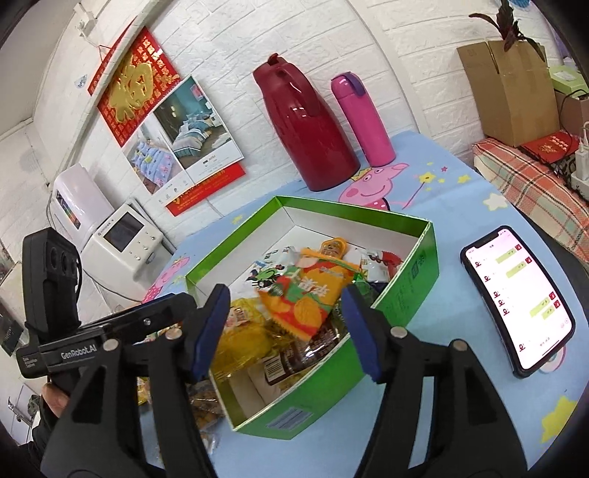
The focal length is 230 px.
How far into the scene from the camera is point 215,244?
58.9cm

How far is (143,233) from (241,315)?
75.3 cm

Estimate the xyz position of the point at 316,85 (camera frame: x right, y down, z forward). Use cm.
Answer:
(7.8, -35.1, 46.0)

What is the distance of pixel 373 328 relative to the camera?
0.079 m

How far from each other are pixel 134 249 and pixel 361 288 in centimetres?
80.2

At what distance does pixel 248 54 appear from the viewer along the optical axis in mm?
431

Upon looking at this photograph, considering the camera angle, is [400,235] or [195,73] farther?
[195,73]

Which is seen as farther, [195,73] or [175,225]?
[175,225]

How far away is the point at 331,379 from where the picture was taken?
127 mm

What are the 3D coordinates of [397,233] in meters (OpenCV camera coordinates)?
(0.107, 0.002, 0.194)

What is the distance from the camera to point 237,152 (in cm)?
57.6

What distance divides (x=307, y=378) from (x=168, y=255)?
918 millimetres

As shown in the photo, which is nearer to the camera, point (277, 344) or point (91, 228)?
point (277, 344)

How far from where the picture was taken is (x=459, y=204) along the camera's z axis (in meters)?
0.223

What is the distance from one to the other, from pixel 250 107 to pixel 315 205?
383mm

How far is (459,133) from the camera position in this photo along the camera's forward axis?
1.426ft

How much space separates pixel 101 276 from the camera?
0.748 meters

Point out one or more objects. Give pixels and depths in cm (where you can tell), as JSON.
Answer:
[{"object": "phone", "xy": [515, 298]}, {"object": "dark brown pack", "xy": [313, 342], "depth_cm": 17.2}, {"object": "orange chip bag", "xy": [306, 298], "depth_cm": 19.0}, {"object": "red-and-white pack", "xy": [378, 260], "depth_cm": 19.2}]
